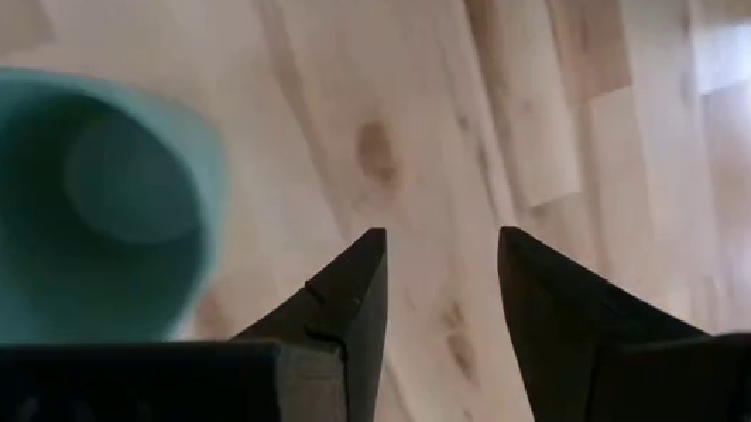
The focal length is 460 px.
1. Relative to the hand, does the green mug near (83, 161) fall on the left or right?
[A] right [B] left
B
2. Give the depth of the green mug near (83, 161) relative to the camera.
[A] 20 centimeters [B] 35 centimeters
A
